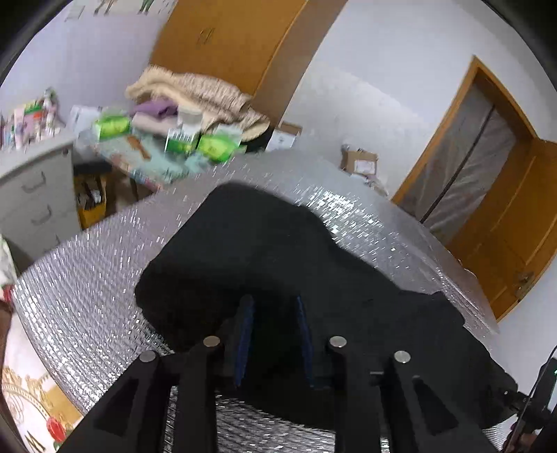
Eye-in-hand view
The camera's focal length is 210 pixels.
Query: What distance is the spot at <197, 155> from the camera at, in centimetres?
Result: 59.4 cm.
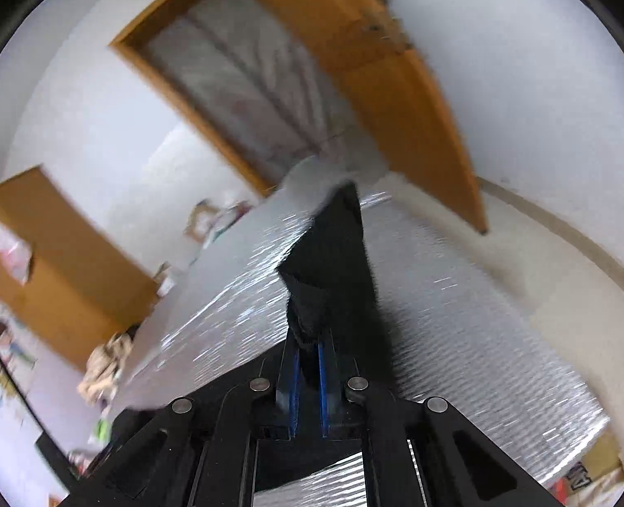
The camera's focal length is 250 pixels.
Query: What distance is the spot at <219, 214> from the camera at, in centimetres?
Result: 132.1 cm.
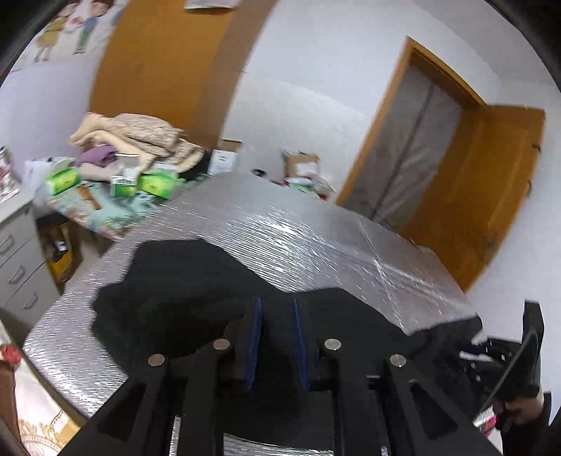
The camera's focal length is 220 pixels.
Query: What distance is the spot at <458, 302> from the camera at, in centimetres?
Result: 49.4 cm.
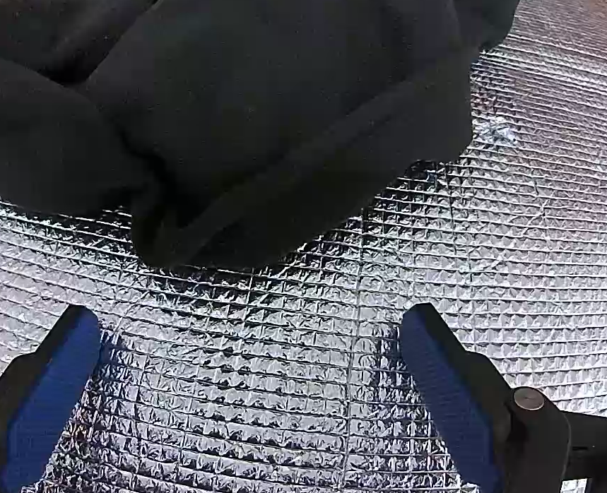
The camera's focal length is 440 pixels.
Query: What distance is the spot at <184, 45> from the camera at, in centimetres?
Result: 11.8 cm.
